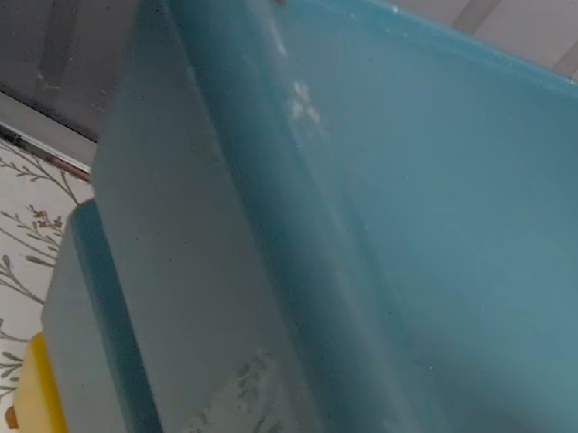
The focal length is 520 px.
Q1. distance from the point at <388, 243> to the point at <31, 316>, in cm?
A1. Roughly 24.6 cm.

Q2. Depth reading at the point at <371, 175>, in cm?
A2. 9.9 cm, roughly.

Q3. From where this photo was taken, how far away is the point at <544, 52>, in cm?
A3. About 27.2 cm.

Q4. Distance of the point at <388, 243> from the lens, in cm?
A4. Somewhere near 9.1 cm.

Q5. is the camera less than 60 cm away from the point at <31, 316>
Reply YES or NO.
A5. YES

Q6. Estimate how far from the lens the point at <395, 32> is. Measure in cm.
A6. 13.3 cm, roughly.

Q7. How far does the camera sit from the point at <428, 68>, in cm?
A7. The depth is 13.3 cm.

